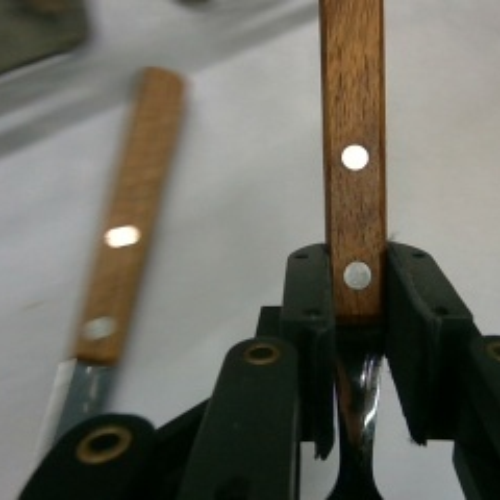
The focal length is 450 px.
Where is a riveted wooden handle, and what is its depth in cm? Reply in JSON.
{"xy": [126, 230], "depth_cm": 13.7}
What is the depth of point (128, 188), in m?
0.139
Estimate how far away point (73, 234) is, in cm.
14.0
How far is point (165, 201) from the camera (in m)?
0.153
